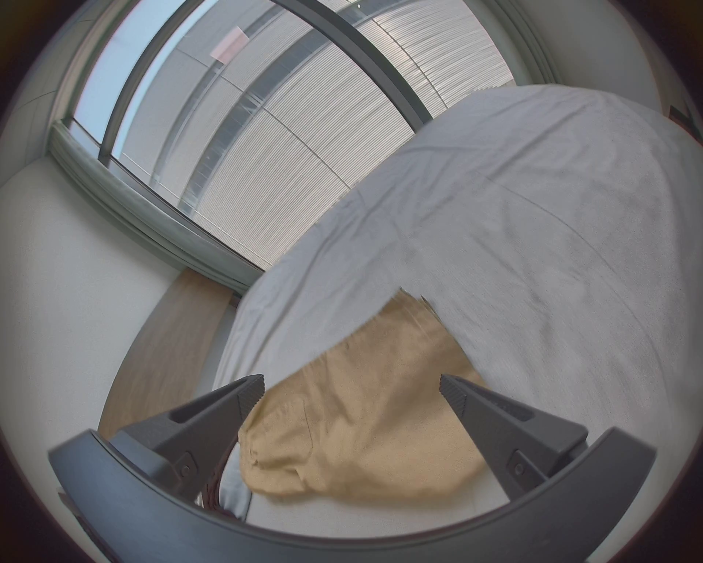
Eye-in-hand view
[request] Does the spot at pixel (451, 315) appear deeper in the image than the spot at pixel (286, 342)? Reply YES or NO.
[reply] NO
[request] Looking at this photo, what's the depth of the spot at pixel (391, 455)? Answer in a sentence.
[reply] The depth is 162 millimeters.
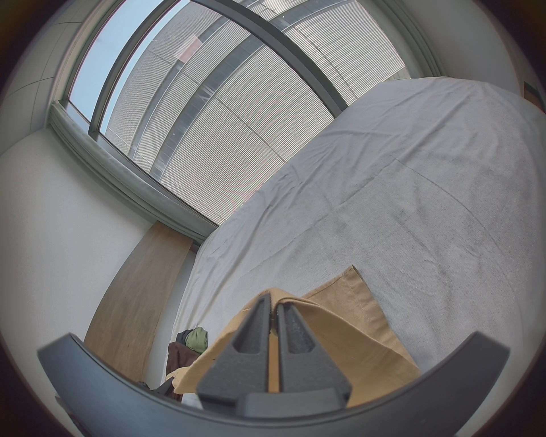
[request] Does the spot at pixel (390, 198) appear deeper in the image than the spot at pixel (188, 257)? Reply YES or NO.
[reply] NO
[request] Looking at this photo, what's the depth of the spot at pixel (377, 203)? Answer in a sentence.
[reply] The depth is 274 millimeters.
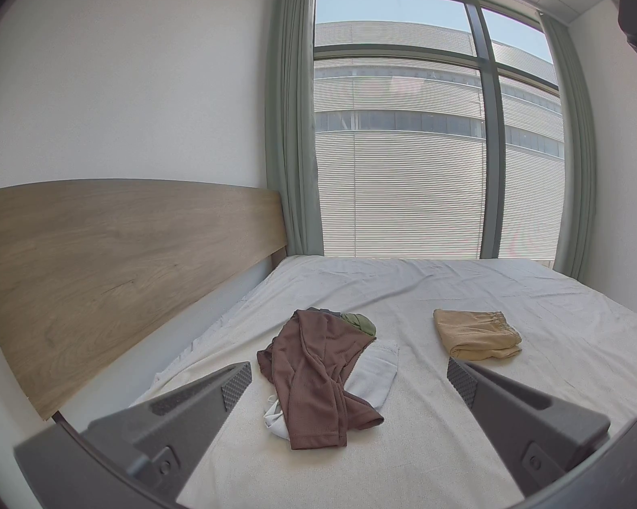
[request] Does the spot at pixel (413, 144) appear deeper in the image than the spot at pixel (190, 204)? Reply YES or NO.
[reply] YES
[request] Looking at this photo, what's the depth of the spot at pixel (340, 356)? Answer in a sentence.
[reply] The depth is 456 millimeters.
